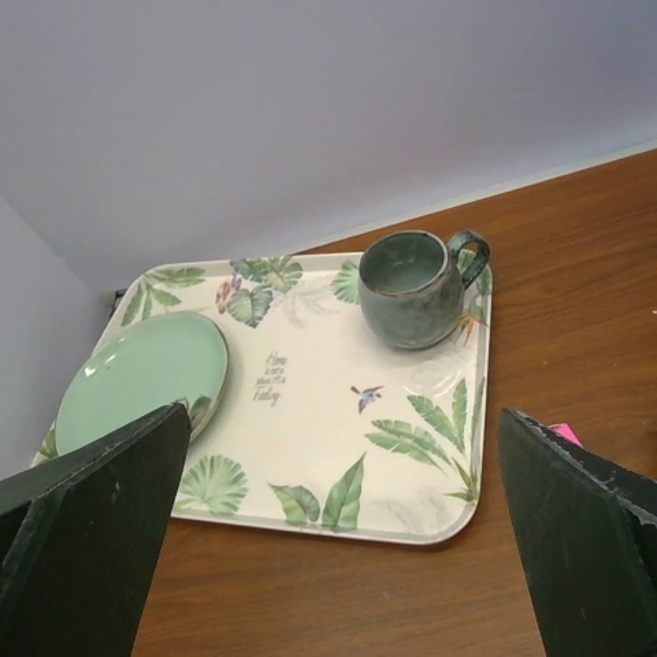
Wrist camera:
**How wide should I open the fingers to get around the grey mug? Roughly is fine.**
4 inches

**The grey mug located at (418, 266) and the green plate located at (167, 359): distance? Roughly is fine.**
11 inches

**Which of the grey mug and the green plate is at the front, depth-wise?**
the grey mug

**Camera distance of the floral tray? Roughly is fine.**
19 inches

